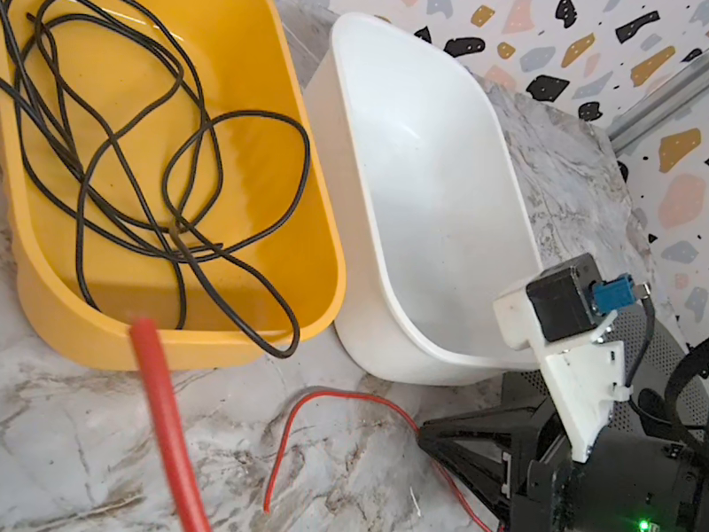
[request] Along the viewing direction, how far away is pixel 540,167, in inches?
[reply] 27.0
[request] the depth at pixel 77,252, in inches?
[reply] 11.5
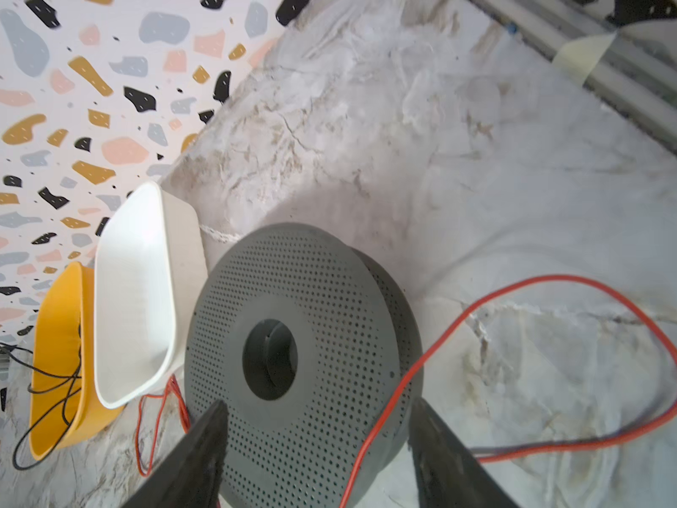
[request] Along the viewing direction, how far away is pixel 543,298, in inches?
[reply] 7.8
[request] the depth at pixel 628,167, in inches?
[reply] 7.6
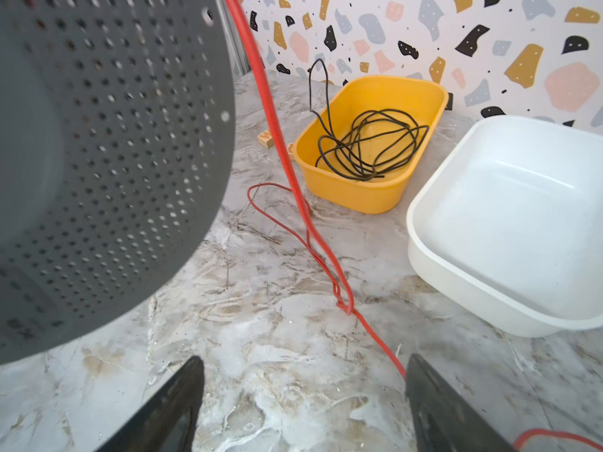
[request] Along the viewing direction, how far away is pixel 406,64, in inches?
[reply] 18.4
[request] the depth at pixel 368,311, in inches?
[reply] 10.6
